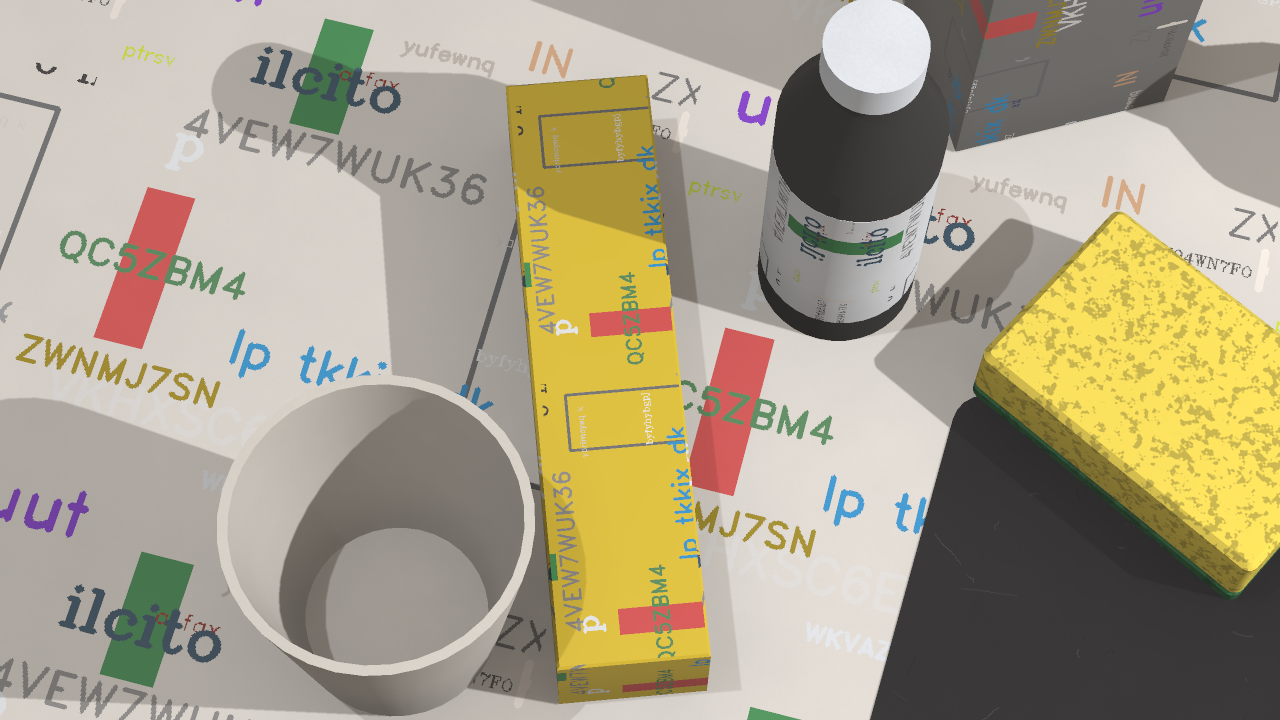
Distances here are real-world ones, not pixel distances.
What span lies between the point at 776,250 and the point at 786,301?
0.090 feet

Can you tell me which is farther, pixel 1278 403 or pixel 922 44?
pixel 1278 403

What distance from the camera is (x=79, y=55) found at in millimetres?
959

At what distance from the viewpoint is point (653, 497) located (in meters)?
0.861

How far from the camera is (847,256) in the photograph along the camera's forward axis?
0.861 metres

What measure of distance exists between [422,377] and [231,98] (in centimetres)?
12.0

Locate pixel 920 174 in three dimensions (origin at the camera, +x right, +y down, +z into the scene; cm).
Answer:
(8.1, -5.3, 82.5)

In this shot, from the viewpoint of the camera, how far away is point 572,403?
0.872 metres

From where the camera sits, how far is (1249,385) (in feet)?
2.899

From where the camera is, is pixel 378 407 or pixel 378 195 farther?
pixel 378 195

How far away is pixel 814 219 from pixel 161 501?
8.89 inches

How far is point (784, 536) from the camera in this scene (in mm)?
897

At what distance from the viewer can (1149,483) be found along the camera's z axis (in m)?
0.871

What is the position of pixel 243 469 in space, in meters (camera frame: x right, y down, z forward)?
(-0.112, 0.031, 0.808)

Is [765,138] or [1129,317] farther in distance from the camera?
[765,138]

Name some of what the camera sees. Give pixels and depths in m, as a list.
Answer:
- bottle [853, 174]: 0.818 m
- cup [379, 538]: 0.891 m

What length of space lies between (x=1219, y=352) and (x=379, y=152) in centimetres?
28.0

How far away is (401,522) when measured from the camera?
889 mm
